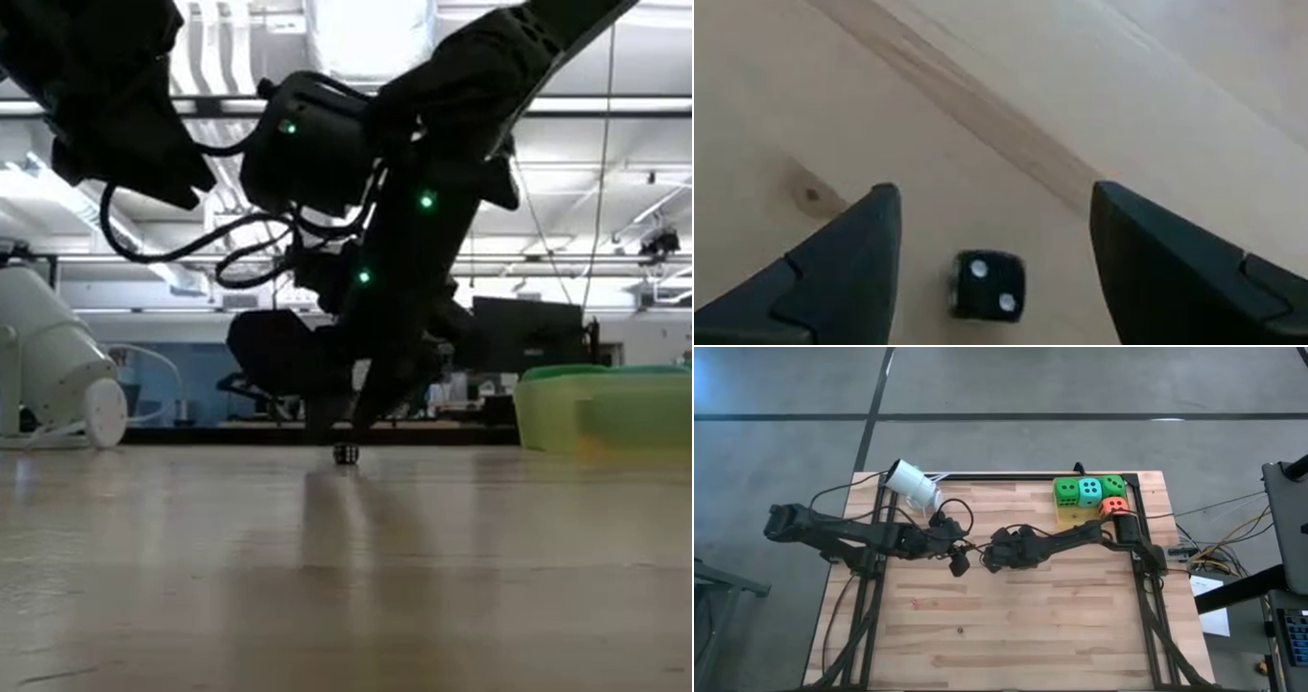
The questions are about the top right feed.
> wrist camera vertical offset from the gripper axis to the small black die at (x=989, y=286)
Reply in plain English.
Offset is 14 millimeters down.
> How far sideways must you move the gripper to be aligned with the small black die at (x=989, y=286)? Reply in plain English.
Just about 4 millimeters left.
